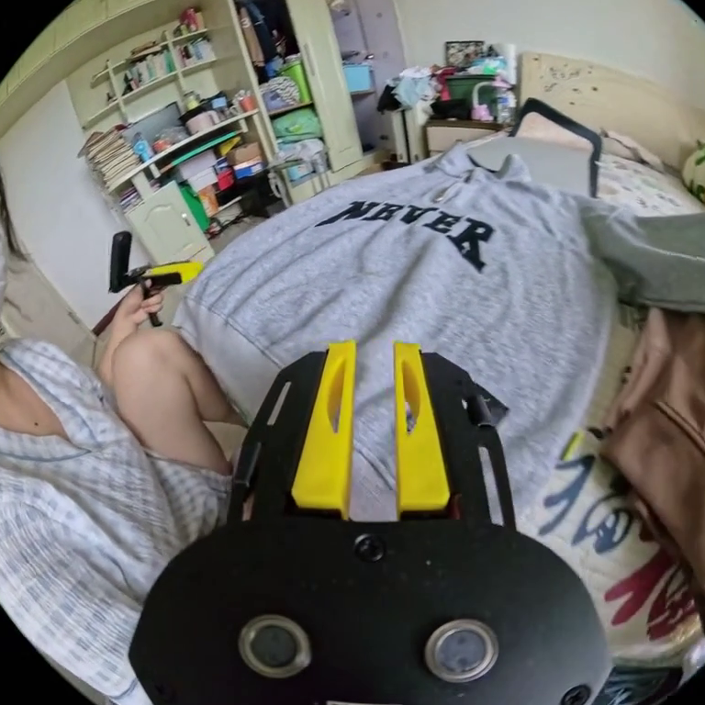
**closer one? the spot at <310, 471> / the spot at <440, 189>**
the spot at <310, 471>

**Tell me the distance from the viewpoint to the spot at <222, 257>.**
around 18.1 in

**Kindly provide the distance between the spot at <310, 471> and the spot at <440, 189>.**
around 22.8 in

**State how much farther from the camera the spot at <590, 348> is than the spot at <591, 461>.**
around 1.6 in

